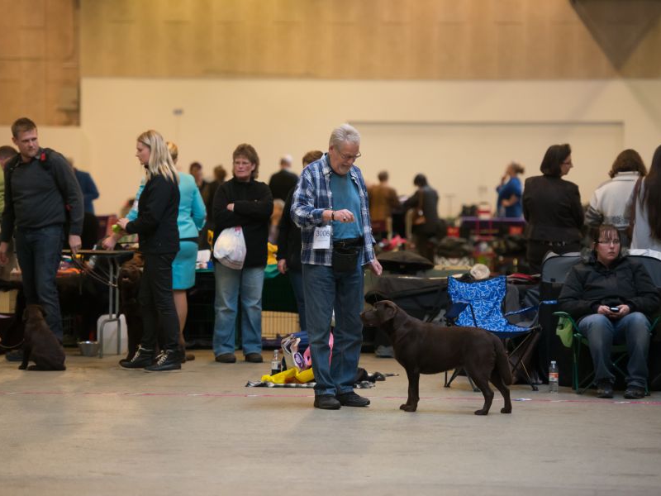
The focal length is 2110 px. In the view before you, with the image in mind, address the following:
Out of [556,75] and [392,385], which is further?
[556,75]

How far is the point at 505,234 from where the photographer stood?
29778 mm

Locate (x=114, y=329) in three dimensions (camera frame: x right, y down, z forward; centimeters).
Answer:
(-172, 65, 1679)

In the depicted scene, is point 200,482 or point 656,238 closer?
point 200,482

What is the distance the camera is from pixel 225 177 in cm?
2885

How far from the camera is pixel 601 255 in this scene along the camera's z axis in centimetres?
1319

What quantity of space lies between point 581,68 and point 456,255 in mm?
8839

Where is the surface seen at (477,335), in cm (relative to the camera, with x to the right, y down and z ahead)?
(81, 48, 1154)

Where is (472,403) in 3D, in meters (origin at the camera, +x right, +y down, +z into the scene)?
(0.83, 0.90, 12.31)

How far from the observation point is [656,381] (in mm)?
13126

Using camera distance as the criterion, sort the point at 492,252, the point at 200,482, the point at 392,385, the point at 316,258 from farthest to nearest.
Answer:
1. the point at 492,252
2. the point at 392,385
3. the point at 316,258
4. the point at 200,482

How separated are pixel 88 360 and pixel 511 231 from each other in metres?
14.1

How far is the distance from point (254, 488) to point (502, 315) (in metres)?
6.29

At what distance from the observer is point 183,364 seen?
51.2ft

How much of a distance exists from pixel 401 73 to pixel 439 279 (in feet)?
65.3

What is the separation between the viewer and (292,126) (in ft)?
119

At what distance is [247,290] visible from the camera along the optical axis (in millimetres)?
16053

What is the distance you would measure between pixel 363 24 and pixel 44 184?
21359mm

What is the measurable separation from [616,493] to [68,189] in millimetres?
8016

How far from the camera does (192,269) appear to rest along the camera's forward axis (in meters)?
15.8

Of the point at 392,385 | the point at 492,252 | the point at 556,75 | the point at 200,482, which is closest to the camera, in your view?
the point at 200,482

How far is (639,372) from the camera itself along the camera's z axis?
12.7 metres

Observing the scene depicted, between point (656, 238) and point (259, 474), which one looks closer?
point (259, 474)
